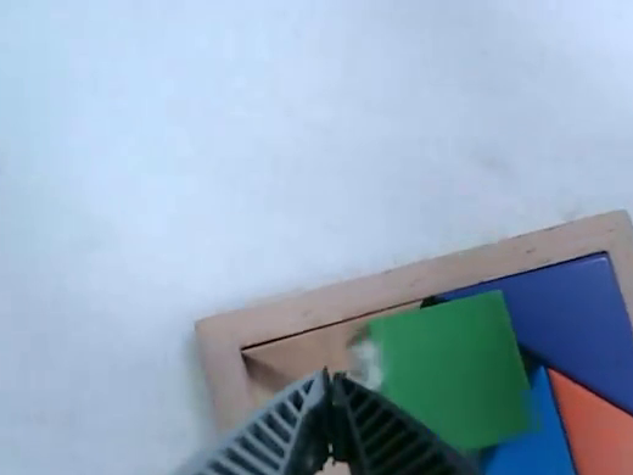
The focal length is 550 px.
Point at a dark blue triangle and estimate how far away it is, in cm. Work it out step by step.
Location: (575, 322)
Edge pixels: (545, 367), (607, 255)
Size in the image = √((607 - 545)² + (367 - 255)²) = 128 px
Real size ≈ 3.4 cm
Distance = focal length · real size / size in the image = 550 · 3.4 / 128 = 14.6 cm
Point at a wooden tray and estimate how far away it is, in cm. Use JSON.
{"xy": [222, 353], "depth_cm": 14.2}
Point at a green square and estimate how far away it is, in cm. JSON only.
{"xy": [459, 367], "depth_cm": 13.4}
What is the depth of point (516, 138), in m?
0.161
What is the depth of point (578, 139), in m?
0.161
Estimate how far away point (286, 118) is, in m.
0.160
